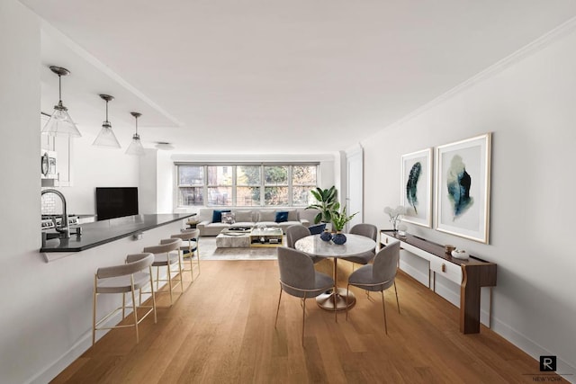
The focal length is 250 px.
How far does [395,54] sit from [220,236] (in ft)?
16.1

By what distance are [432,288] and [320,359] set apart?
2.03m

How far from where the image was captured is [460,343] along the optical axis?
7.06 ft

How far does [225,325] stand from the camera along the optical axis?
8.14 ft

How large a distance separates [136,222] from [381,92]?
3.43m

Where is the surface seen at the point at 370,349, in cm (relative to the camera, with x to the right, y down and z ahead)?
(70, 134, 210)

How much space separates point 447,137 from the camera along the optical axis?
2895 mm

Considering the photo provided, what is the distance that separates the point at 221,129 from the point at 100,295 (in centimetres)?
314

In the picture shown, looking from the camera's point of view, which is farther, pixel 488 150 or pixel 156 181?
pixel 156 181

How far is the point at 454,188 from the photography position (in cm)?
276

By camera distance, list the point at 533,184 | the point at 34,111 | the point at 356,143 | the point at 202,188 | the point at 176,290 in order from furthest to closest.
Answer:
the point at 202,188 → the point at 356,143 → the point at 176,290 → the point at 533,184 → the point at 34,111

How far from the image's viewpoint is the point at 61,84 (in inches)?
95.3

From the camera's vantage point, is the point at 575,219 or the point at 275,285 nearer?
the point at 575,219

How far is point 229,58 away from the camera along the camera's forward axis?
205cm

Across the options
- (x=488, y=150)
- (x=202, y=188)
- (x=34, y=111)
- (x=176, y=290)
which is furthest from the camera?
(x=202, y=188)

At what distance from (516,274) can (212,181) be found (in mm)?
7434

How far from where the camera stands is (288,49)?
1.91 metres

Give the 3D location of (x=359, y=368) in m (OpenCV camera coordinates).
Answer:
(0.55, 1.35, 1.88)

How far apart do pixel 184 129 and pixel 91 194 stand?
2529mm

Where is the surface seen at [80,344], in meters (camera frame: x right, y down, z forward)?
(-1.72, 1.27, 2.04)

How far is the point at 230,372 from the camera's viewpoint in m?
1.84

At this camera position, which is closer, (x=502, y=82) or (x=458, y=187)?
(x=502, y=82)

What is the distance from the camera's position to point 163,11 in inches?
58.9
